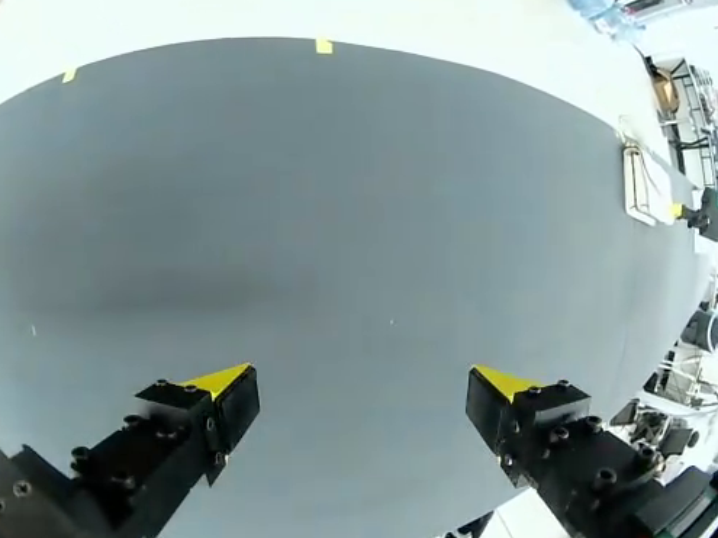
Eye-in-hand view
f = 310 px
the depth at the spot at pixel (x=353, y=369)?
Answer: Estimated at 27.8 centimeters.
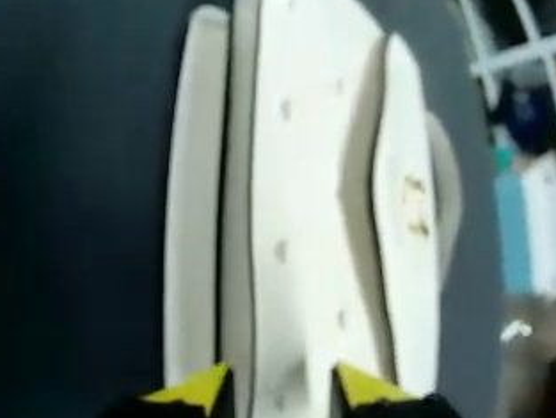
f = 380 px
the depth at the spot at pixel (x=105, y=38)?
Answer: Estimated at 14.5 centimeters.
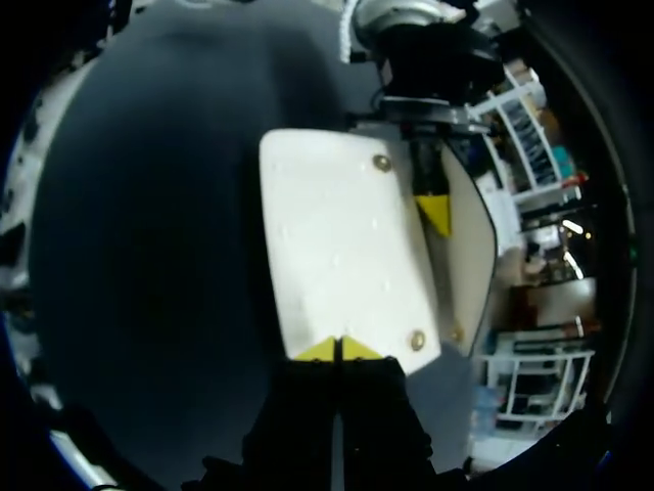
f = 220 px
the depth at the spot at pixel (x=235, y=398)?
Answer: Estimated at 13.9 centimeters.
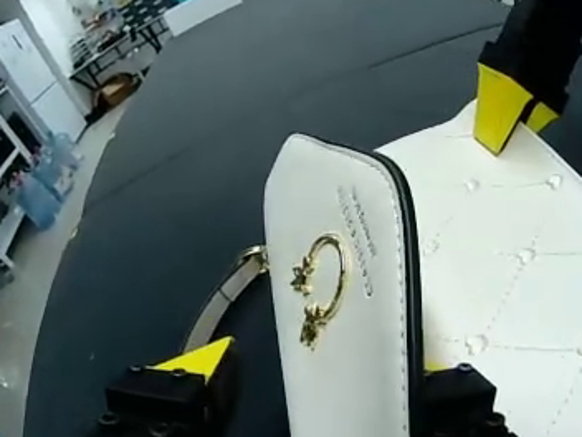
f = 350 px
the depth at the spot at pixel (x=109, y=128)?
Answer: Estimated at 387.5 centimeters.
